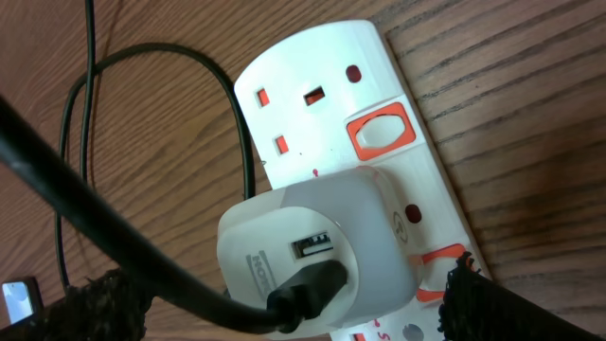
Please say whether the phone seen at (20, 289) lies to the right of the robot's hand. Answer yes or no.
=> no
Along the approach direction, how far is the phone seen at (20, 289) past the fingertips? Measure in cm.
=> 17.2 cm
